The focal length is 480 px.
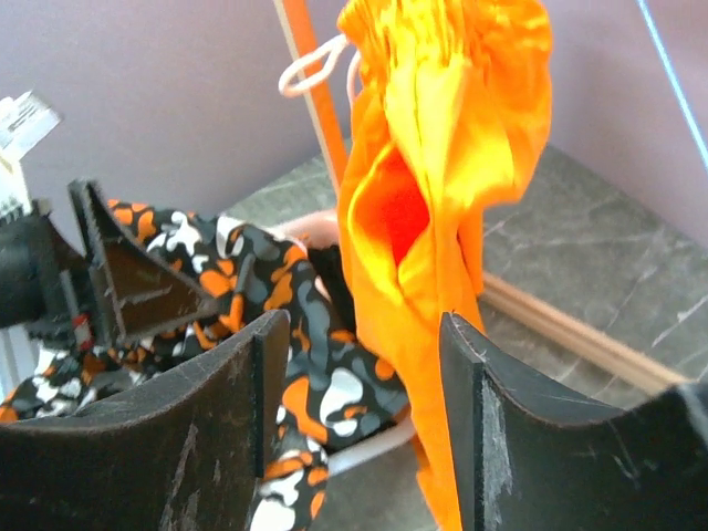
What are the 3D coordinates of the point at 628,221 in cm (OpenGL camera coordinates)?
(34.2, 5.4, -57.5)

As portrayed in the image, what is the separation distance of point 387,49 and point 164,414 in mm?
169

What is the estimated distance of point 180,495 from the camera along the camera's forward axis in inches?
2.83

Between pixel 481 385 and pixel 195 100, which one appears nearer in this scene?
pixel 481 385

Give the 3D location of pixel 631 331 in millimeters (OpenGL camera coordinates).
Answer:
(300, -71, -501)

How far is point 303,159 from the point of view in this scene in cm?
75.9

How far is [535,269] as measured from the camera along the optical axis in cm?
56.4

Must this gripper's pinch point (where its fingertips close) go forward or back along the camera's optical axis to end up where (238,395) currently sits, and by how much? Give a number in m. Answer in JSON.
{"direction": "back", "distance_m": 0.051}

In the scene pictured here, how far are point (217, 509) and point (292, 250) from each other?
342 millimetres

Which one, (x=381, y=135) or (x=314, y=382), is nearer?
(x=381, y=135)

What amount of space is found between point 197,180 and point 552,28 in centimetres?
50.4

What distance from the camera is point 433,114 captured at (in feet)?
0.572

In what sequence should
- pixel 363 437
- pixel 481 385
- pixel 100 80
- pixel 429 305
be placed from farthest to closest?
1. pixel 100 80
2. pixel 363 437
3. pixel 429 305
4. pixel 481 385

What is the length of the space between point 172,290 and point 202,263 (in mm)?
95

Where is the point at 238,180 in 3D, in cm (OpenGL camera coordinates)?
(-17.1, 12.6, -72.2)

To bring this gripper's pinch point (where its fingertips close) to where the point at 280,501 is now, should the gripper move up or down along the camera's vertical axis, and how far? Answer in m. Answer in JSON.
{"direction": "down", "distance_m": 0.162}

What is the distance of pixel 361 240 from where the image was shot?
0.204 m

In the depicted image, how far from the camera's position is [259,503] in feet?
1.193

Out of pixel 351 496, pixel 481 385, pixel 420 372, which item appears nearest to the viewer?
pixel 481 385

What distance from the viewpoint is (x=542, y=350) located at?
509 millimetres

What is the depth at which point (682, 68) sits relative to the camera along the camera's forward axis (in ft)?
1.486

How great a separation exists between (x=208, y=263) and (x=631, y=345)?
434 millimetres

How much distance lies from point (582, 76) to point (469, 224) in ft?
1.613

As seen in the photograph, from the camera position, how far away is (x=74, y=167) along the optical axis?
58.7 centimetres

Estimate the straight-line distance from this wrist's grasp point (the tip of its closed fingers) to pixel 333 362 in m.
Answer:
0.233

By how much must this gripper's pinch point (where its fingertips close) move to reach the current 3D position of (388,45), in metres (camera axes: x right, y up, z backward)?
(0.011, 0.107, -0.043)

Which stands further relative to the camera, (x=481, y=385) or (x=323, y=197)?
(x=323, y=197)
